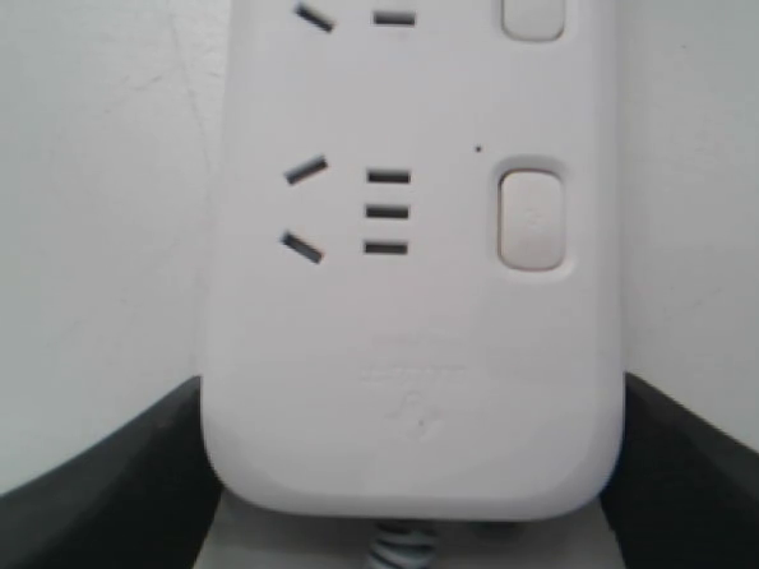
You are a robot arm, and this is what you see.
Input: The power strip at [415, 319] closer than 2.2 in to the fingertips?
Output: Yes.
